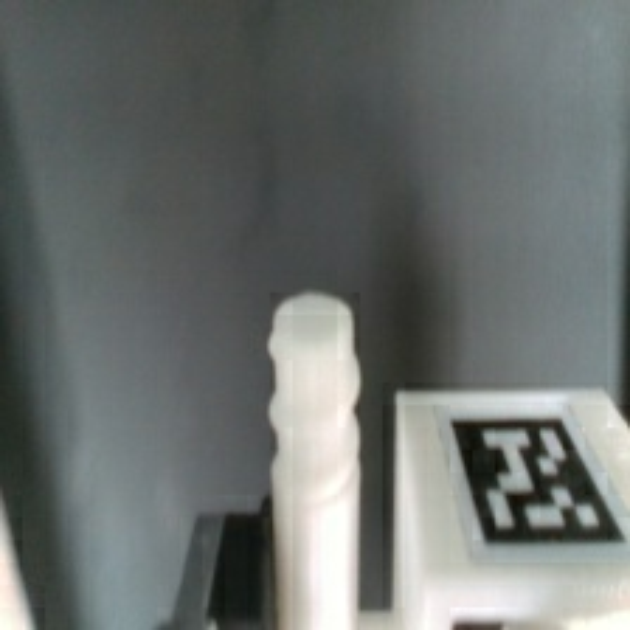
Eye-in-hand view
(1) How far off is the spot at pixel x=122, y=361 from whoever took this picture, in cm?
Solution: 14.4 cm
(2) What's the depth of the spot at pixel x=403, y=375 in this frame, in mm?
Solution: 145 mm
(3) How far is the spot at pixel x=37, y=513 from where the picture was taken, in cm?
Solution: 15.5 cm
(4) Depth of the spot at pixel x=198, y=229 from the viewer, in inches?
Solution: 5.4 in
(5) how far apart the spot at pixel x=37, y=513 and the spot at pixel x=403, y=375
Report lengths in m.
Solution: 0.129 m
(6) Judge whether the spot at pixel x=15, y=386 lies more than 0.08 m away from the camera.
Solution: yes
